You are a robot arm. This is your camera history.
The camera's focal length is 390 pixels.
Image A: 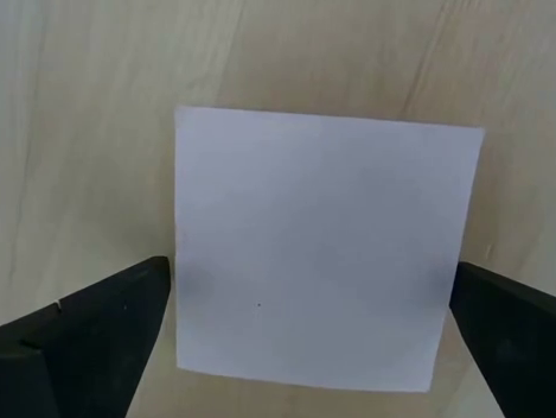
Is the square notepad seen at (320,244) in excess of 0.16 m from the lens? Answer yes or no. no
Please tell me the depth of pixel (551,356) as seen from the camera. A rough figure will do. 0.07 m
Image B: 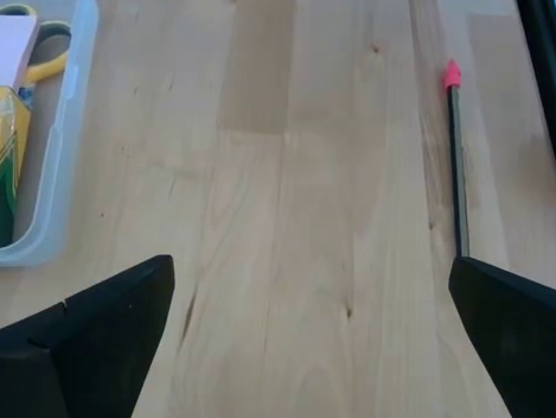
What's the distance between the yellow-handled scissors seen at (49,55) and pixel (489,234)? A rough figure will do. 0.33 m
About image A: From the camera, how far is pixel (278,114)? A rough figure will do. 0.10 m
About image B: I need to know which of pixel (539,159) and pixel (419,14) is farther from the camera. pixel (419,14)
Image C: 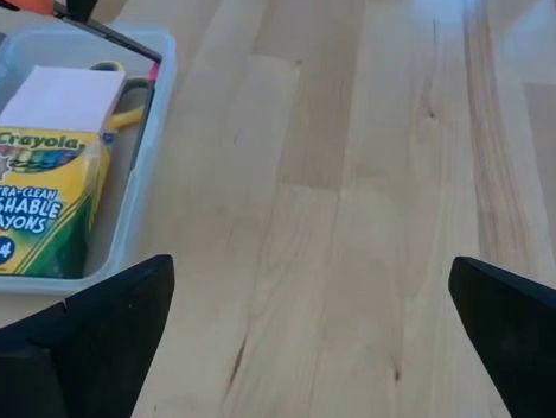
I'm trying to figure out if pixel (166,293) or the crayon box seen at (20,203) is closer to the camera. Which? pixel (166,293)
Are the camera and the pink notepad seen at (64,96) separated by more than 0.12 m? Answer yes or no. yes
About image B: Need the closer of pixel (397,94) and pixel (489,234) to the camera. pixel (489,234)
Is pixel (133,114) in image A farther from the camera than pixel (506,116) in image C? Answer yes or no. no
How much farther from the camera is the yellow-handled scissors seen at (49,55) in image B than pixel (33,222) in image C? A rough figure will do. 0.06 m
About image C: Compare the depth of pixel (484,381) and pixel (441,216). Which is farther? pixel (441,216)
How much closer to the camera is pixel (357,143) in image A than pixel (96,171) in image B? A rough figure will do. 0.15 m
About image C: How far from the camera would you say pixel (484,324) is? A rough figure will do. 0.09 m
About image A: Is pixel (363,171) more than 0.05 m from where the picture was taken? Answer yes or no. yes
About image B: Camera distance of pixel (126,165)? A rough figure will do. 0.25 m
